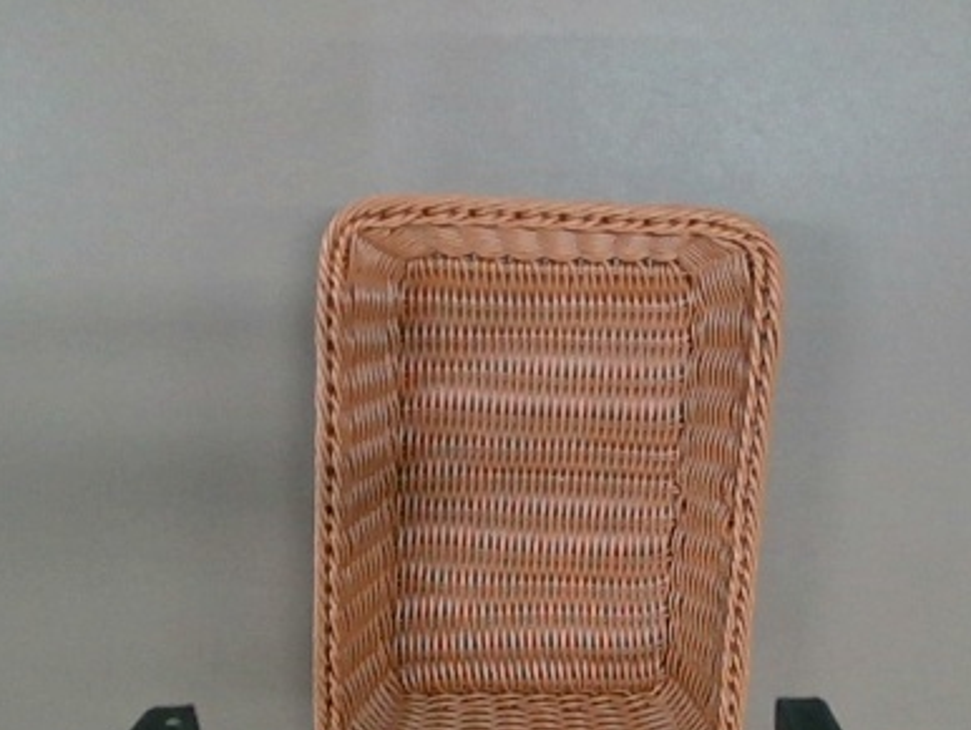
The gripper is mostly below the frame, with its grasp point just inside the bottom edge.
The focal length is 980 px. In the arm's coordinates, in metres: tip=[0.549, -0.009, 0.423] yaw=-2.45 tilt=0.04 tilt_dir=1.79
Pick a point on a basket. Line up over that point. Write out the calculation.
Basket: at (544, 373)
Going straight down, the gripper lands at: (543, 354)
Gap right in the image ≈ 0.000 m
Gap up in the image ≈ -0.012 m
Image right, in the arm's axes = (cos(yaw), sin(yaw)) = (cos(-2.45), sin(-2.45)) = (-0.770, -0.638)
Image up, in the arm's axes = (-sin(yaw), cos(yaw)) = (0.638, -0.770)
Move = gap right × image right + gap up × image up = 0.000 × (-0.770, -0.638) + (-0.012) × (0.638, -0.770) = (-0.008, 0.009) m
Goal = tip + move = (0.549, -0.009) + (-0.008, 0.009) = (0.541, 0.000) m
Length of the move = √((-0.008)² + 0.009²) = 0.012 m
Already lined up (within 0.02 m)? 0.012 < 0.02, so yes
